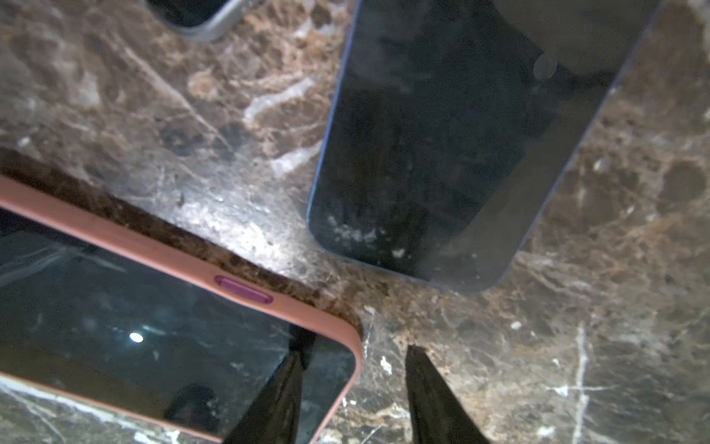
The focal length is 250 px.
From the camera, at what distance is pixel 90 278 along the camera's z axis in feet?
0.273

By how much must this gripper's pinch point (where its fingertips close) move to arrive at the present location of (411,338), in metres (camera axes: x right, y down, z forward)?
(0.025, -0.004, 0.010)

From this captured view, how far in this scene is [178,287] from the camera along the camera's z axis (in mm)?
84

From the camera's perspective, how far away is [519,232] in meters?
0.080

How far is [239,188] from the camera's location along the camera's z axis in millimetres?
84

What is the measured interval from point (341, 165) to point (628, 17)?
79 millimetres

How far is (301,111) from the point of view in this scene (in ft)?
0.249

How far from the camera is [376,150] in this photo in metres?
0.072

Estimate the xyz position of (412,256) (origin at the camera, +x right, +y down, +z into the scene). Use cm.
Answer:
(1.9, 1.2, 8.3)

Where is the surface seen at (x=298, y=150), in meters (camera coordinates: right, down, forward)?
(-0.018, -0.021, 0.080)

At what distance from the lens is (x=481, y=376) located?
0.111 m

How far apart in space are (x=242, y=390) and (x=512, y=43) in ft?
0.469

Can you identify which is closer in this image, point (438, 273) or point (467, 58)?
point (467, 58)

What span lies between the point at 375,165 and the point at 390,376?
0.292ft

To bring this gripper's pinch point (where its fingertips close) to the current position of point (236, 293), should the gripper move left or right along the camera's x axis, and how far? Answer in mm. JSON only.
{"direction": "left", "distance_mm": 40}

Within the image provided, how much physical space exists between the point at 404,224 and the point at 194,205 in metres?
0.072

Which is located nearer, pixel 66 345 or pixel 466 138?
pixel 466 138

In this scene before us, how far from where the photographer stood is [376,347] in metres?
0.106

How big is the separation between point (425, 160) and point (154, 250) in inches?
3.64

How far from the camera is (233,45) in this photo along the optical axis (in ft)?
0.231

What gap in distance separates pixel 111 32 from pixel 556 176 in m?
0.133

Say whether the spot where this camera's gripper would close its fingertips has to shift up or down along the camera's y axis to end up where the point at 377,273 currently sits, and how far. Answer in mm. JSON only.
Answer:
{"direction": "up", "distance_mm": 31}

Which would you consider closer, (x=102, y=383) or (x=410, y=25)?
(x=410, y=25)

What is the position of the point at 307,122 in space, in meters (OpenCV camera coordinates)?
(-0.015, -0.028, 0.077)

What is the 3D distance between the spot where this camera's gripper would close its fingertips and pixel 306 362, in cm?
1.8
